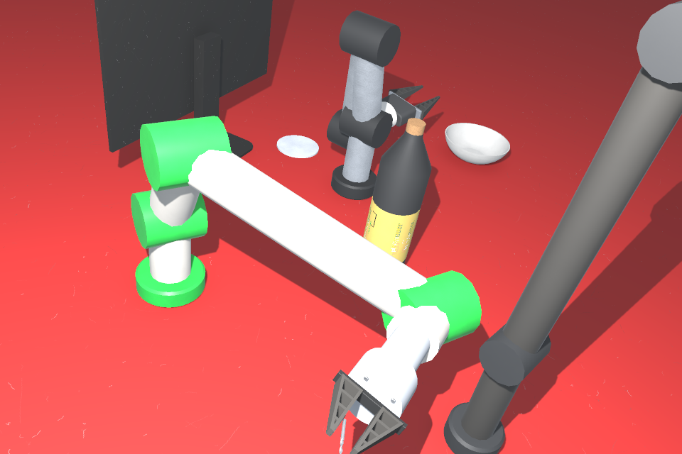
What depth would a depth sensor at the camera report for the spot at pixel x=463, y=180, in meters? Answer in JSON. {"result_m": 1.44}
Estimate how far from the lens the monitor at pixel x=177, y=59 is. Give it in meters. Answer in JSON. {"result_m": 1.15}
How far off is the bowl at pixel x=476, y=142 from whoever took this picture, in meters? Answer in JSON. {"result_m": 1.58}
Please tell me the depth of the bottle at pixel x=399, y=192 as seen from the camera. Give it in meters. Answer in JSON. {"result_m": 0.98}
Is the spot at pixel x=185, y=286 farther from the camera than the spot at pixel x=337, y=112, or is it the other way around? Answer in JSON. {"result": "spot at pixel x=337, y=112"}
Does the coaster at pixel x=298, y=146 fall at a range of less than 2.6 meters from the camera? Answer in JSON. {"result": true}
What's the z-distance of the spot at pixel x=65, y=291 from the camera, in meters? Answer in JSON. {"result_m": 0.96}
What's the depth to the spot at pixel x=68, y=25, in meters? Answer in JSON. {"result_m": 1.82}
